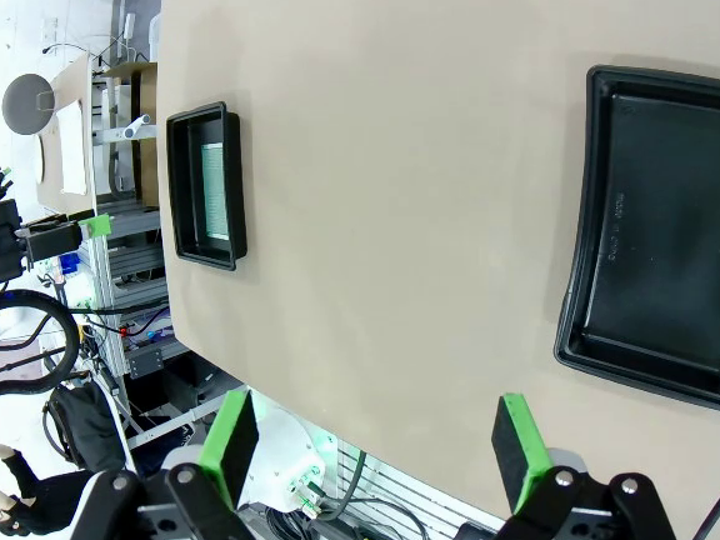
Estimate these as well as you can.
| viewer distance to the spot at (691, 66) (inches) | 7.8 |
| the spot at (540, 140) observed depth (inches) | 11.0 |
| the spot at (153, 79) → the spot at (11, 215) length (inches) | 56.4 |
| deeper of the spot at (11, 215) and the spot at (153, 79) | spot at (153, 79) |
| viewer distance to the spot at (183, 406) (inches) | 92.8 |
| 3D dist the spot at (540, 140) to the spot at (691, 66) (inches) | 4.7 |
